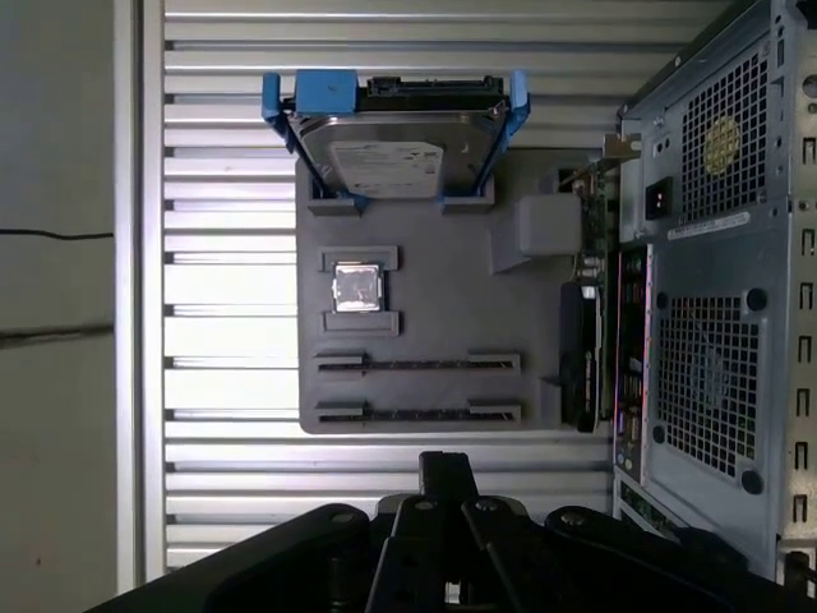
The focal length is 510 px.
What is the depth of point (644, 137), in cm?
35.9
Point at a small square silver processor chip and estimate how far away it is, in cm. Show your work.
Pixel: (355, 281)
Edge pixels: (332, 287), (382, 287)
Size in pixels = 382 - 332 = 50 px
True size ~ 3.5 cm
Depth = focal length * true size / size in pixels = 510 * 3.5 / 50 = 35.7 cm
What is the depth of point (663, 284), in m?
0.306
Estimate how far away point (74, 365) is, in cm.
115.9
